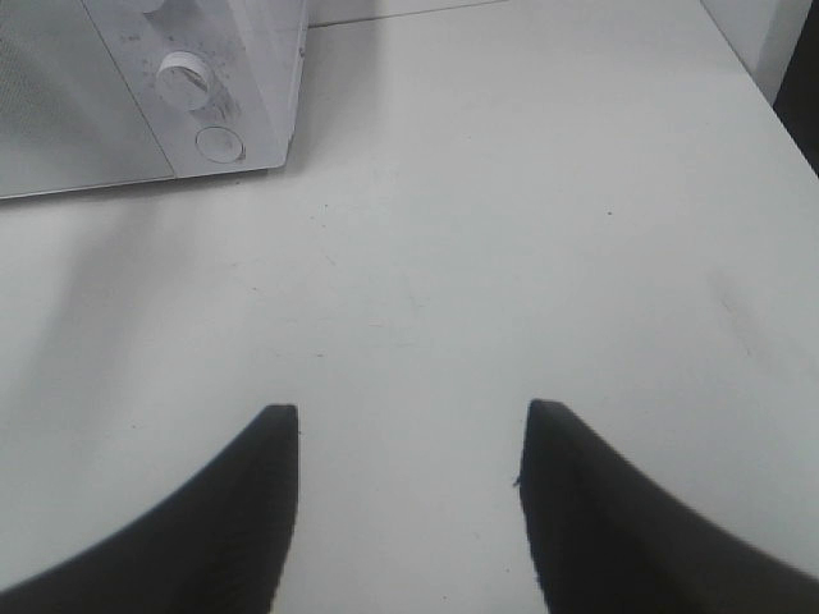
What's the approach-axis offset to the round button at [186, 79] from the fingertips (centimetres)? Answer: 36.6 cm
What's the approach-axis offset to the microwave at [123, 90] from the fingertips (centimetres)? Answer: 39.0 cm
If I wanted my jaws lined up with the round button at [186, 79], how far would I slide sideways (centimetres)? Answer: 14.6 cm to the left
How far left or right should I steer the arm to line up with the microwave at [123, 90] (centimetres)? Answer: 19.9 cm to the left
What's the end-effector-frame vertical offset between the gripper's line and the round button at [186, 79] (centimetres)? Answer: 4.5 cm up
